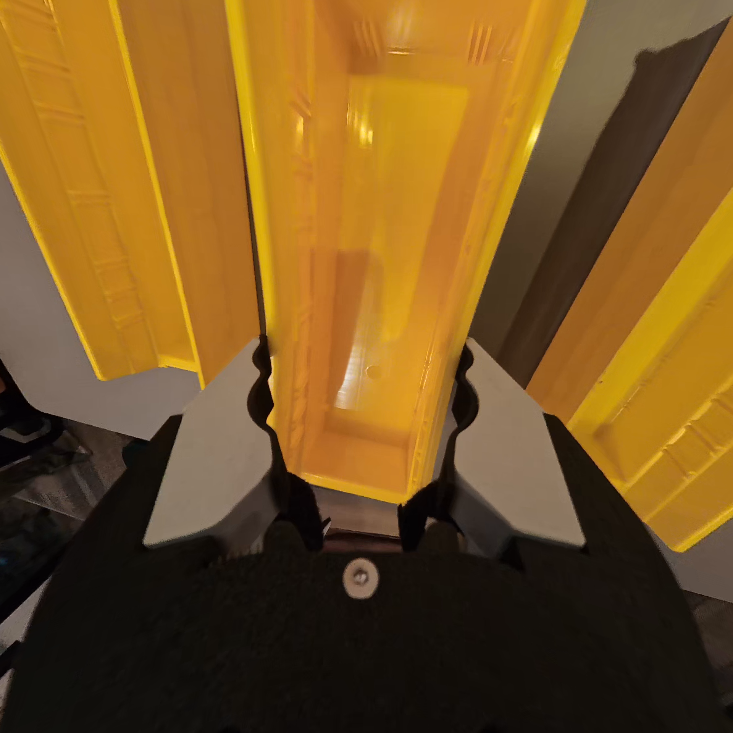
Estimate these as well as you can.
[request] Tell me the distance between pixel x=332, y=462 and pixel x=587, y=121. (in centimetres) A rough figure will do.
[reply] A string stretched from pixel x=332, y=462 to pixel x=587, y=121 would measure 29 centimetres.
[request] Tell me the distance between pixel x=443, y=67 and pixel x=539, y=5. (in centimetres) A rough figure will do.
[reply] A string stretched from pixel x=443, y=67 to pixel x=539, y=5 would measure 7 centimetres.
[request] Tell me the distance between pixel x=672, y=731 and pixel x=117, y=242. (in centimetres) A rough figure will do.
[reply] A string stretched from pixel x=672, y=731 to pixel x=117, y=242 would measure 34 centimetres.
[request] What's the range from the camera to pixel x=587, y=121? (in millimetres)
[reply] Pixel x=587, y=121 lies at roughly 186 millimetres from the camera.
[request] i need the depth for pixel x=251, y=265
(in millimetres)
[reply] The range from the camera to pixel x=251, y=265 is 279 millimetres.
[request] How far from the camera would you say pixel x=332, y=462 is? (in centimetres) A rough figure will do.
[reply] The estimated depth of pixel x=332, y=462 from the camera is 25 centimetres.
